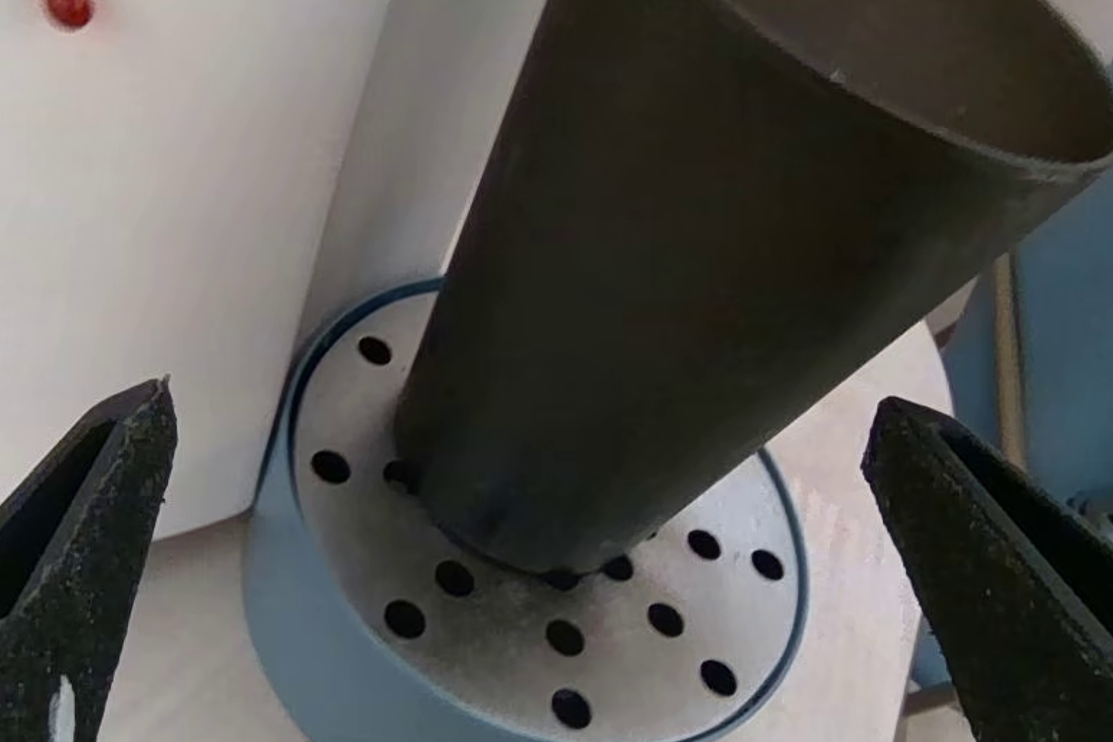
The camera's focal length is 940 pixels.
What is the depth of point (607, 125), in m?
0.114
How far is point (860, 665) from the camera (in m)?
0.264
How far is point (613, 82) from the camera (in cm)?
11.1
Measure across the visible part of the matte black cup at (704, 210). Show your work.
True span ≈ 6.5 cm
Opposite edges: (543, 8), (840, 382)
Span in the image = √((840 − 543)² + (382 − 8)²) = 478 px
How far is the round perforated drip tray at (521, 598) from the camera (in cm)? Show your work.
True span ≈ 10.6 cm
Opposite edges: (264, 464), (751, 718)
Span in the image = √((751 − 264)² + (718 − 464)²) = 549 px
Distance from the camera = focal length × true span ÷ span in the image = 940 × 10.6 ÷ 549 = 18.1 cm
